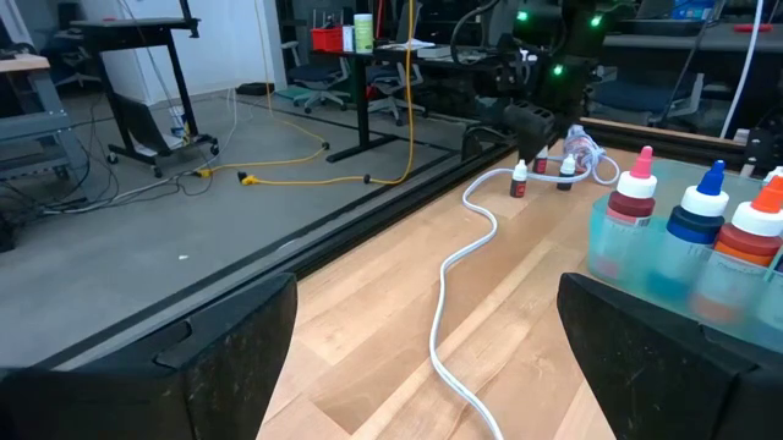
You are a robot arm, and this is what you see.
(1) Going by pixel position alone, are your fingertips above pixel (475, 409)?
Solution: Yes.
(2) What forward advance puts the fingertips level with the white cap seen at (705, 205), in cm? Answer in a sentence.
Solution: The approach-axis offset between the TCP and the white cap seen at (705, 205) is 19.1 cm.
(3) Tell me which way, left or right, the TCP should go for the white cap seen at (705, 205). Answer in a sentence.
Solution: To line up with the white cap seen at (705, 205), the gripper must shift right.
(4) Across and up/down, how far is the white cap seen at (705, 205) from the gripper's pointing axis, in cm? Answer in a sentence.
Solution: The alignment correction needed for the white cap seen at (705, 205) in the tool frame is 22.6 cm to the right and 3.3 cm down.
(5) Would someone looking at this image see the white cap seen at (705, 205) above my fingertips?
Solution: Yes.
